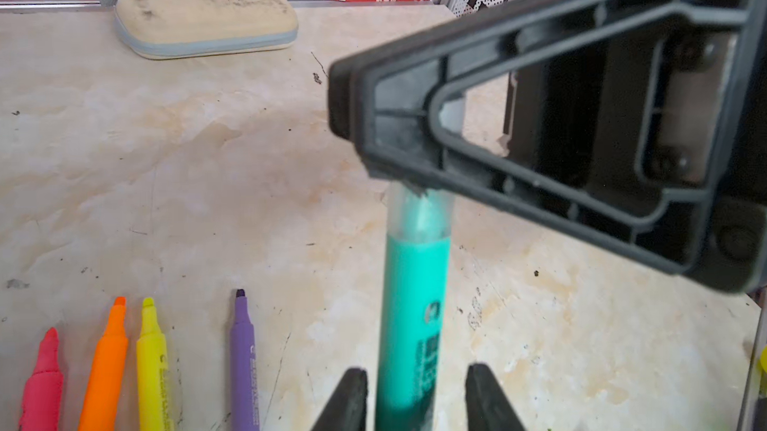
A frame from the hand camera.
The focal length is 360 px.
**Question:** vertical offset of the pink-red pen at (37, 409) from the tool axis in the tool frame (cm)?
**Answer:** 9.4 centimeters down

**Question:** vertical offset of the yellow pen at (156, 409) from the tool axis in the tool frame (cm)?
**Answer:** 11.1 centimeters down

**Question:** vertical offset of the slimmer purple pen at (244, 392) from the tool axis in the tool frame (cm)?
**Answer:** 12.2 centimeters down

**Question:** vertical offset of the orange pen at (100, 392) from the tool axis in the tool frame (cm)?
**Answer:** 9.9 centimeters down

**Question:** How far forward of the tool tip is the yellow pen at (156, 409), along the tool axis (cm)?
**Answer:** approx. 6.5 centimeters

